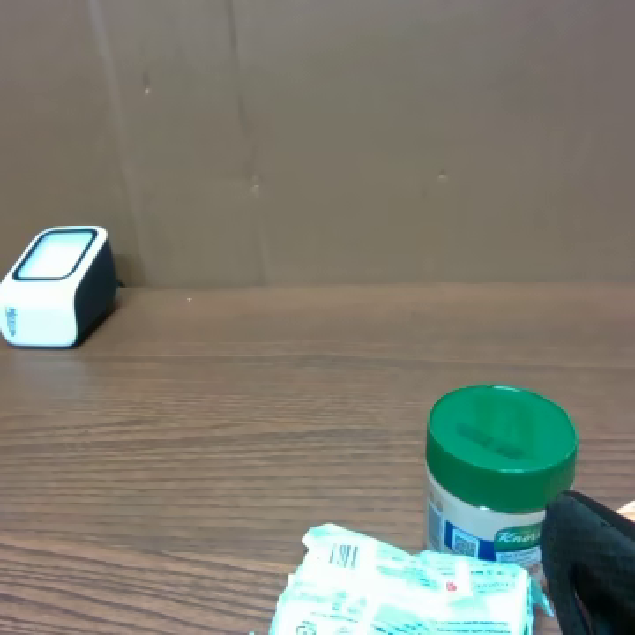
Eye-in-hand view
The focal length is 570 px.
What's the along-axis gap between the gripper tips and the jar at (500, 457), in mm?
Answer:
about 126 mm
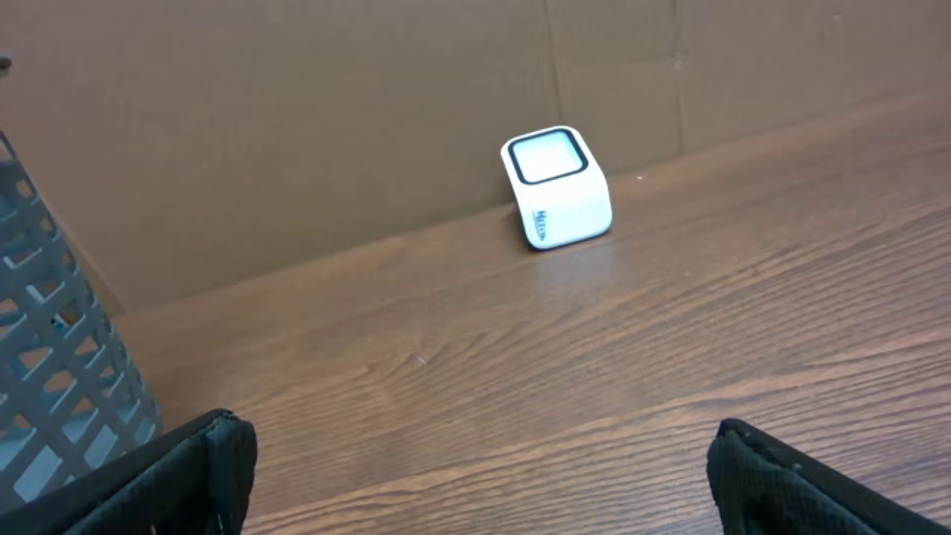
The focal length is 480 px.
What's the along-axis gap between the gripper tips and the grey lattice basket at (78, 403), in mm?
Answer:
about 137 mm
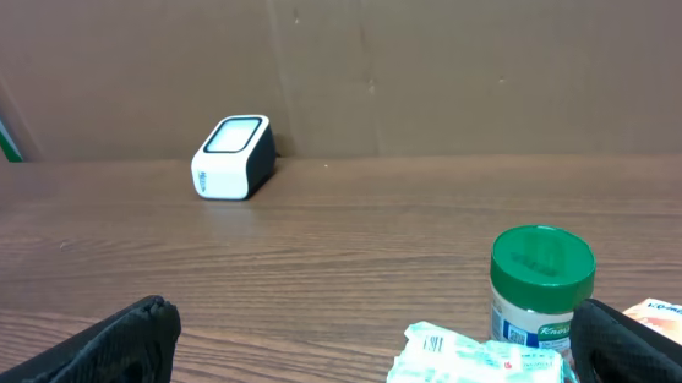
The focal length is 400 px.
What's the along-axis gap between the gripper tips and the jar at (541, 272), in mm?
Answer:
about 129 mm
